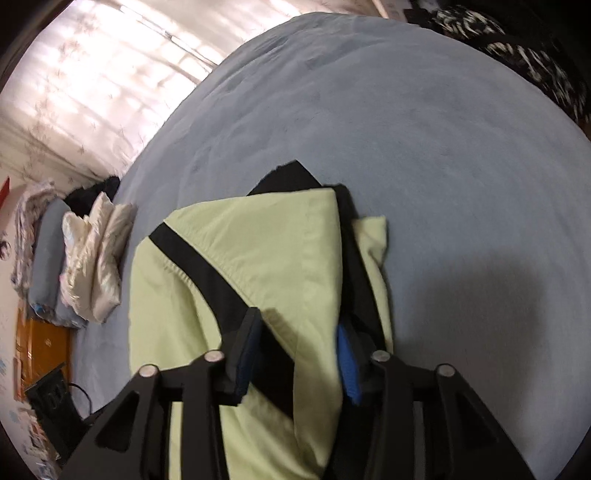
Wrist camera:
[request] Looking at this photo, is the spot at pixel (467, 290) farther from the camera than the spot at pixel (197, 200)? (yes/no)
[reply] No.
[request] Of the spot at pixel (306, 106) and the spot at pixel (450, 118), which sits deeper in the scene?
[reply] spot at pixel (306, 106)
[request] Work out how far the spot at pixel (310, 155) is from the spot at pixel (274, 387). Give it in m. Digits only.
[reply] 0.179
